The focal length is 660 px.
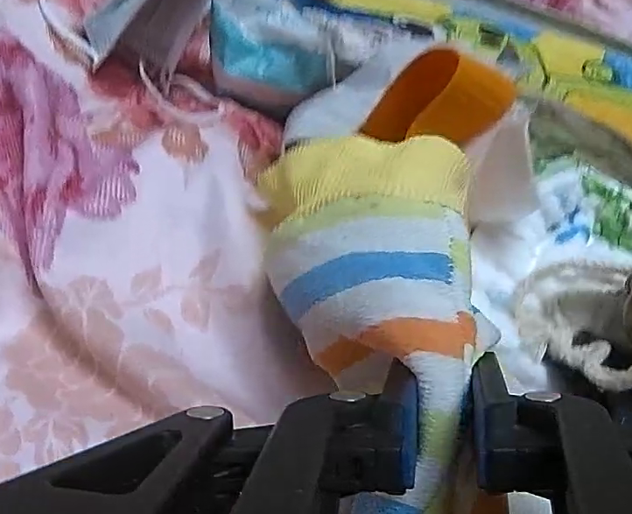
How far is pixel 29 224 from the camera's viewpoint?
0.226 m

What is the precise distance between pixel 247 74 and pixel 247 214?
0.302ft

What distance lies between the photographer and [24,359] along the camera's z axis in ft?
0.696

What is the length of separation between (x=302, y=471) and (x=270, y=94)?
0.816ft

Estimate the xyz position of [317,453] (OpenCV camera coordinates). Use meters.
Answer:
(0.000, 0.027, 0.089)

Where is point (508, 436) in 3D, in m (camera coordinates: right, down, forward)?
(0.032, 0.031, 0.105)

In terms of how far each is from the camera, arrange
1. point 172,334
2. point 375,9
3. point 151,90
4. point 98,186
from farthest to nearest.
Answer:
point 375,9 > point 151,90 > point 98,186 > point 172,334

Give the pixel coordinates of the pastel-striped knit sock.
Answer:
[382,275]

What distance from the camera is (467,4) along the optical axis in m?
0.580

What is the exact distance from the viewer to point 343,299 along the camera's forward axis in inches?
6.18

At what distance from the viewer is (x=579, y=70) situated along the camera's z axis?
54.7 centimetres

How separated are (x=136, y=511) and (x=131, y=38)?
0.276 meters

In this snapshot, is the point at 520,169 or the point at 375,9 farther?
the point at 375,9

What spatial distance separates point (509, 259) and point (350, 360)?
0.124m

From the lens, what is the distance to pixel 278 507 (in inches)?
2.96

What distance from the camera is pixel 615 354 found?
0.206 meters

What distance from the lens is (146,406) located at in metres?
0.201

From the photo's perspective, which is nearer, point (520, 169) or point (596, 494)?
point (596, 494)
